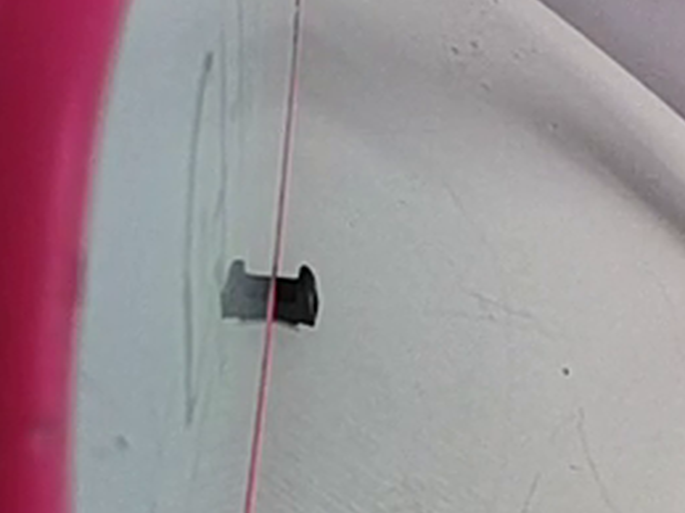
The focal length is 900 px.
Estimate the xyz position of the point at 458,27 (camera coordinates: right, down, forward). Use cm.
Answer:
(8.8, -16.4, 63.9)

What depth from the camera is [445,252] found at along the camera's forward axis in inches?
19.40

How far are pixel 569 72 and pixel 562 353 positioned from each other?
278 mm

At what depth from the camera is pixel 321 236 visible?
45.1 cm

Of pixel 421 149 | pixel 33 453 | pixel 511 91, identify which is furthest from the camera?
pixel 511 91

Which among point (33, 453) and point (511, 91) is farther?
point (511, 91)

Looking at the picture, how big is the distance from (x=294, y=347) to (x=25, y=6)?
0.36m

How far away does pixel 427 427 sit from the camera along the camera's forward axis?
0.42 metres

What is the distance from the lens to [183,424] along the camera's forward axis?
0.35 metres

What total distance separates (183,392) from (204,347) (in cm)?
2.6

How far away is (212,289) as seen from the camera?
1.310 feet

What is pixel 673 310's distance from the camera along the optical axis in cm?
58.3

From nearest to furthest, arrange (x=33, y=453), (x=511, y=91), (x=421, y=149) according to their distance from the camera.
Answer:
(x=33, y=453) < (x=421, y=149) < (x=511, y=91)

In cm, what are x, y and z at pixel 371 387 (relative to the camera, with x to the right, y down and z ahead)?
(1.4, 6.0, 41.6)

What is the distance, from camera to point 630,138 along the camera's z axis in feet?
2.23

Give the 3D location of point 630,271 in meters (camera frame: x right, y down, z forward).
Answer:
(0.192, 0.009, 0.581)

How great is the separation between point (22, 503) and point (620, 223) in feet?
1.95

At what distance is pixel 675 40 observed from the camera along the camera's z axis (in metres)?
0.75

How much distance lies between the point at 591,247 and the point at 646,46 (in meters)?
0.29

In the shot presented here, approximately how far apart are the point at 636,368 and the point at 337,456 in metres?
0.23

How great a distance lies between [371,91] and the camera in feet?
1.77
